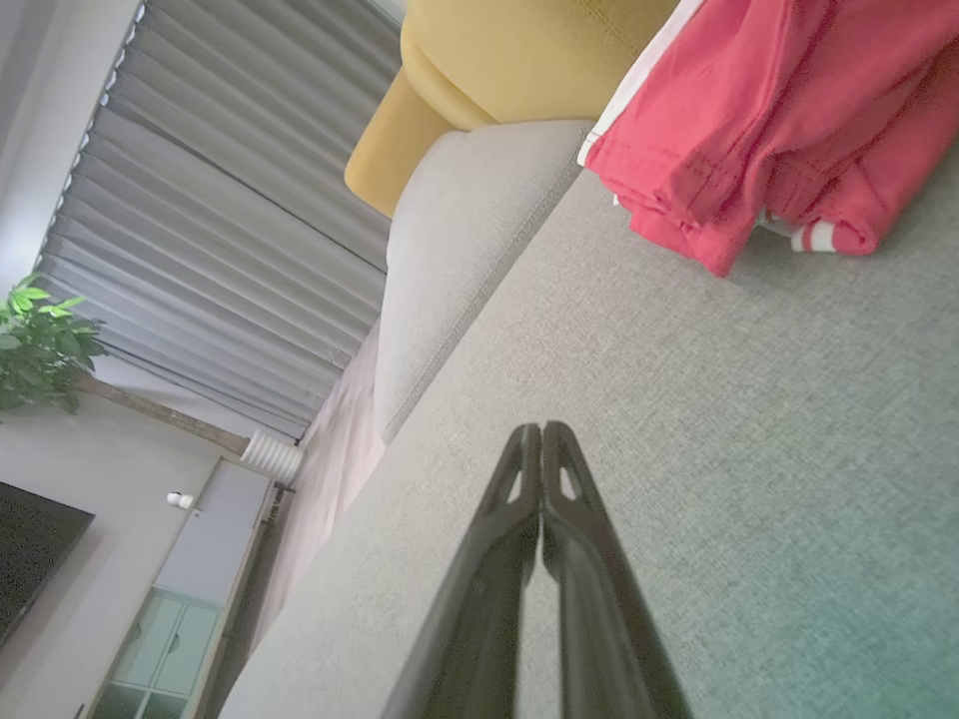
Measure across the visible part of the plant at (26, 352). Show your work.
Physical size ≈ 68.4 cm
Edge pixels: (4, 297), (47, 406)
Size in pixels = √((47 - 4)² + (406 - 297)²) = 117 px
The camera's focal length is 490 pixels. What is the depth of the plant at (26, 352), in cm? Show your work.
Distance from the camera = focal length · physical size / size in pixels = 490 · 68.4 / 117 = 286.5 cm
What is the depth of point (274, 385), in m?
3.982
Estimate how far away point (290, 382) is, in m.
4.006
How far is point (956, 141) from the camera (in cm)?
14.8
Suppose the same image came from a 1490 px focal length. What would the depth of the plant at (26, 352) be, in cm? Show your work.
Distance from the camera = focal length · physical size / size in pixels = 1490 · 68.4 / 117 = 871.1 cm
